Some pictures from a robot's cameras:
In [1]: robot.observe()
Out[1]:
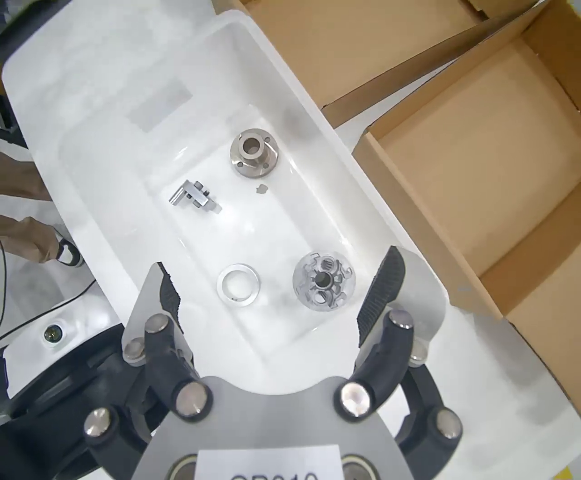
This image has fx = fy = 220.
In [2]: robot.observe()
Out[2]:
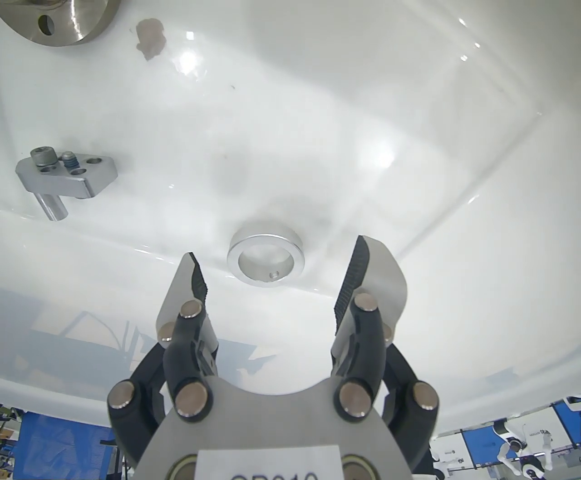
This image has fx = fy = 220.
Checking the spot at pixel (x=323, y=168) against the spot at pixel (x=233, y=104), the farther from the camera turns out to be the spot at pixel (x=323, y=168).
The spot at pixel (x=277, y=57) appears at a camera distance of 3.4in.
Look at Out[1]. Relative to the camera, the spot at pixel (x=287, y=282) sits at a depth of 10.3in.
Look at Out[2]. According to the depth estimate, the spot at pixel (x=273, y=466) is 1.8in from the camera.
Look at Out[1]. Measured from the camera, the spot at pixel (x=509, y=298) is 7.6in away.
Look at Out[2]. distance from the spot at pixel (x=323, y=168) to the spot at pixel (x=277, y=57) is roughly 2.1in
